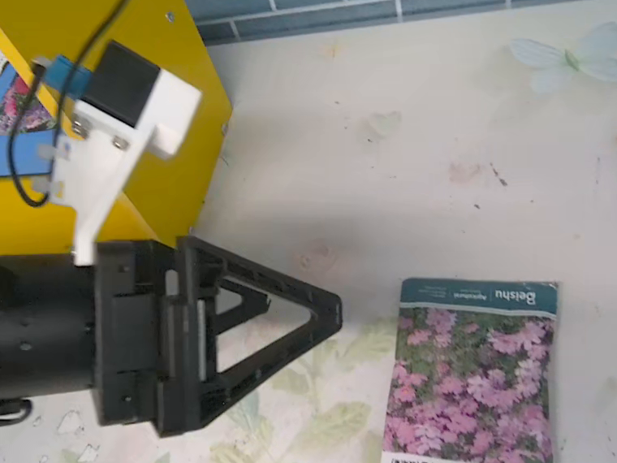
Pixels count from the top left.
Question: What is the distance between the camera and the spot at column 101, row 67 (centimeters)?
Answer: 23.1 cm

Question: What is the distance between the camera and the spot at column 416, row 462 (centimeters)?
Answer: 36.4 cm

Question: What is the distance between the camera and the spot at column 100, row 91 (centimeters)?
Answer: 22.9 cm

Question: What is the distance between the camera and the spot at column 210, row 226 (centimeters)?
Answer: 53.1 cm

